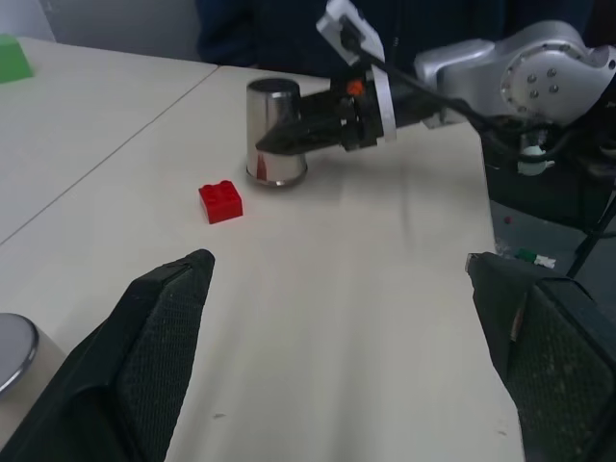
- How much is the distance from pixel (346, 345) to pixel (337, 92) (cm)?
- about 20.1 cm
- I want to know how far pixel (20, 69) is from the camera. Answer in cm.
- about 56.4 cm
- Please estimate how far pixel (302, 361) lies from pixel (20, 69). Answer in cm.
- about 62.8 cm
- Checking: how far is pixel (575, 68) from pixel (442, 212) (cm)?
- about 15.4 cm
